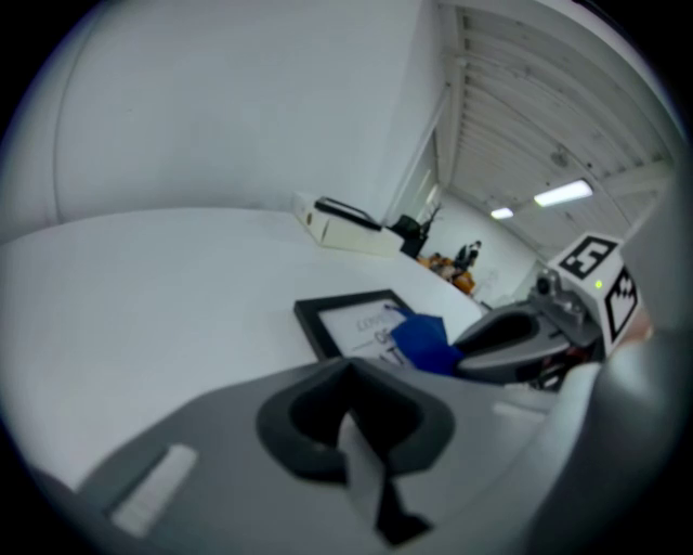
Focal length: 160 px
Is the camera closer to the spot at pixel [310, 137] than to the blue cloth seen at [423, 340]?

No.

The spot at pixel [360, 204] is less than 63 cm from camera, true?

No.

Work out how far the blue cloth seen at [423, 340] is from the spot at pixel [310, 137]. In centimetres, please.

About 68 cm.

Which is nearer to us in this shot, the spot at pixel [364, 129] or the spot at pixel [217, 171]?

The spot at pixel [217, 171].

